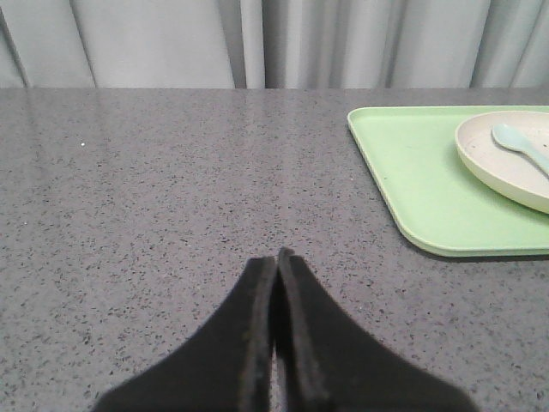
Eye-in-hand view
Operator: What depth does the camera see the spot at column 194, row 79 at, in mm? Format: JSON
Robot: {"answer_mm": 593}
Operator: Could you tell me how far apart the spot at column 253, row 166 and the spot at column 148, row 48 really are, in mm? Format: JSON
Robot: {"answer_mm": 264}
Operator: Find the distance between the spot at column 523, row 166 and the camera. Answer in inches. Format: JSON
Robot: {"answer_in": 16.7}
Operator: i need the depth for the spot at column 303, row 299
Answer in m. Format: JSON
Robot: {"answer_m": 0.089}
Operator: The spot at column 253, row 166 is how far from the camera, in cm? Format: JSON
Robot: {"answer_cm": 42.0}
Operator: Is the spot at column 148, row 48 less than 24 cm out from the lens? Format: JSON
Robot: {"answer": false}
